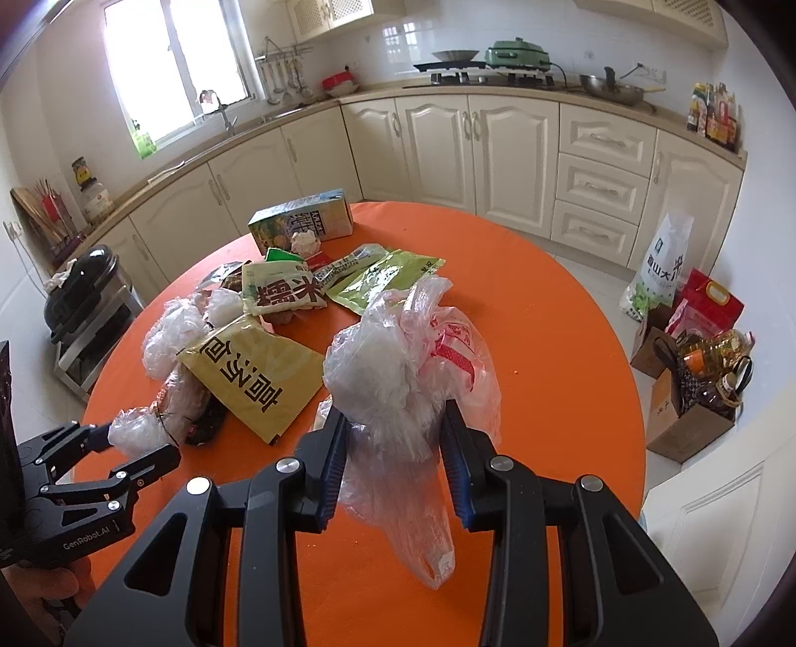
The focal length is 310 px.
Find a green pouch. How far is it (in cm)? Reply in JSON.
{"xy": [399, 268], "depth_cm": 25.7}
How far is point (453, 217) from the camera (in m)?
0.348
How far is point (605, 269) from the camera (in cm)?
121.0
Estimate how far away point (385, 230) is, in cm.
35.3
